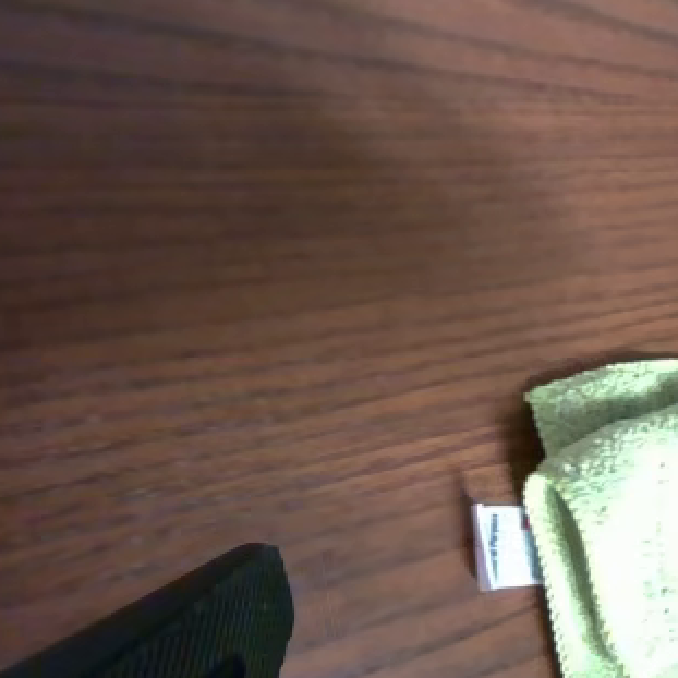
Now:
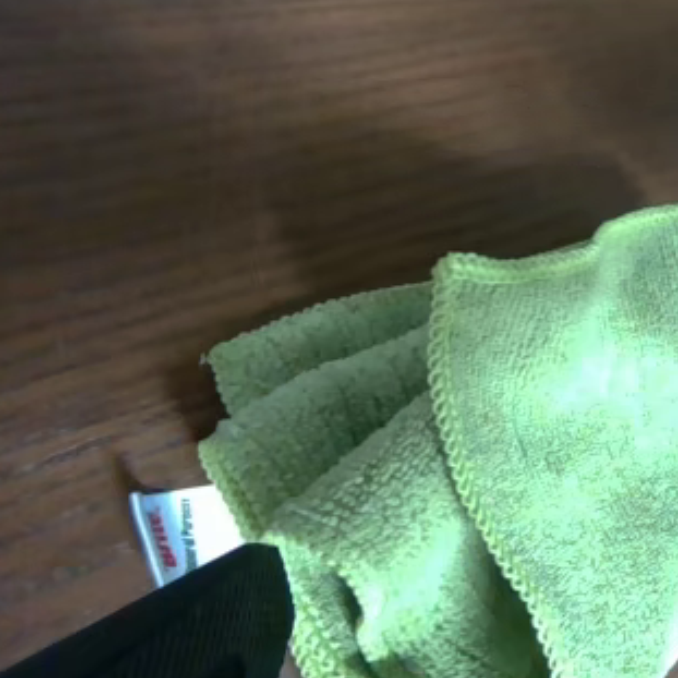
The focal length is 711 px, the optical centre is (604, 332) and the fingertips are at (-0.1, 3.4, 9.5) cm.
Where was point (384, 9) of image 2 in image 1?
[675, 117]
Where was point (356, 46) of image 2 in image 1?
[652, 145]
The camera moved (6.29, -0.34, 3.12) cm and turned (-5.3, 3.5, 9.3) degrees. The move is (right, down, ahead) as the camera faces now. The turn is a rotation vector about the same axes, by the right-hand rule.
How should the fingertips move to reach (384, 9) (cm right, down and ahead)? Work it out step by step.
Match in image 1: (675, 117)
Lens distortion: small
Without the rotation = (675, 117) rotated by (5.3, -3.5, -9.3) degrees = (591, 38)
Shift in x = 591 − 384 = 207 px
Pixels from centre = 591 − 604 = -13 px
Depth = (focal length × move right − pixels from centre × move ahead) ÷ shift = (711 × 6.29 − (-13) × 3.12) ÷ 207 = (4472.19 − (-40.56)) ÷ 207 = 4512.75 ÷ 207 = 21.8 cm
Right of the camera = (x − centre x) × depth ÷ focal length = (384 − 604) × 21.8 ÷ 711 = -6.7 cm
Down from the camera = (y − centre y) × depth ÷ focal length = (9 − 332) × 21.8 ÷ 711 = -9.9 cm
From the fingertips = (right, down, depth) − fingertips = (-6.7, -9.9, 21.8) − (-0.1, 3.4, 9.5) = (-6.6, -13.3, 12.3) cm
Between the fingers? no
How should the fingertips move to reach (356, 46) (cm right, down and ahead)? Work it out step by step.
Match in image 1: (652, 145)
Lens distortion: small
Without the rotation = (652, 145) rotated by (5.3, -3.5, -9.3) degrees = (572, 71)
Shift in x = 572 − 356 = 216 px
Pixels from centre = 572 − 604 = -32 px
Depth = (focal length × move right − pixels from centre × move ahead) ÷ shift = (711 × 6.29 − (-32) × 3.12) ÷ 216 = (4472.19 − (-99.84)) ÷ 216 = 4572.03 ÷ 216 = 21.2 cm
Right of the camera = (x − centre x) × depth ÷ focal length = (356 − 604) × 21.2 ÷ 711 = -7.4 cm
Down from the camera = (y − centre y) × depth ÷ focal length = (46 − 332) × 21.2 ÷ 711 = -8.5 cm
From the fingertips = (right, down, depth) − fingertips = (-7.4, -8.5, 21.2) − (-0.1, 3.4, 9.5) = (-7.3, -11.9, 11.7) cm
Between the fingers? no
